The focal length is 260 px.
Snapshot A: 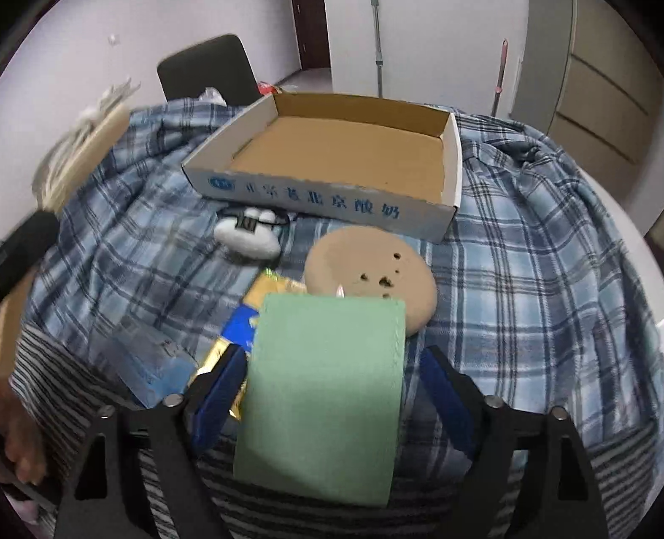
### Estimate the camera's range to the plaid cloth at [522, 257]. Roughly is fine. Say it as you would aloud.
seventeen centimetres

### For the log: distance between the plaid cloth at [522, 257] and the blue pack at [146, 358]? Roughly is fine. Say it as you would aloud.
twenty-eight centimetres

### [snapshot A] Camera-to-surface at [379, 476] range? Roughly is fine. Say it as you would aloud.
eight centimetres

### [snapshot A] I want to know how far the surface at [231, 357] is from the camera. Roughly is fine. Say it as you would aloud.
nine centimetres

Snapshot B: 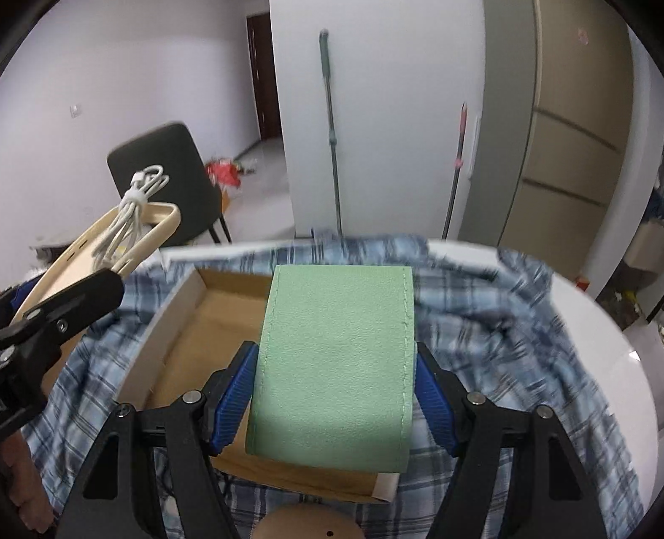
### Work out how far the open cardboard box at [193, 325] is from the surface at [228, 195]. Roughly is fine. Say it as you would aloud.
two hundred twenty-five centimetres

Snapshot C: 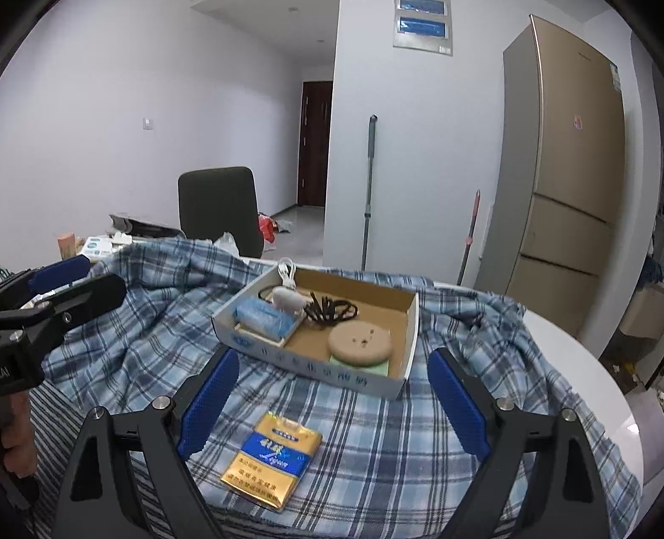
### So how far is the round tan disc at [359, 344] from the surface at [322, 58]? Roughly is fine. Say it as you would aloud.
four hundred seventeen centimetres

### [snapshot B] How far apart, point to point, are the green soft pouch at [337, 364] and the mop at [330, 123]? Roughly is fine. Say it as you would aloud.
one hundred nineteen centimetres

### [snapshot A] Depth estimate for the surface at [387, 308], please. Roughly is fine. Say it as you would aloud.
eleven centimetres

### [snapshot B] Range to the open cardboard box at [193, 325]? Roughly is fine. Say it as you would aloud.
twenty-six centimetres

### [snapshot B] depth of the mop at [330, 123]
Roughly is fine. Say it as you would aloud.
one hundred six centimetres

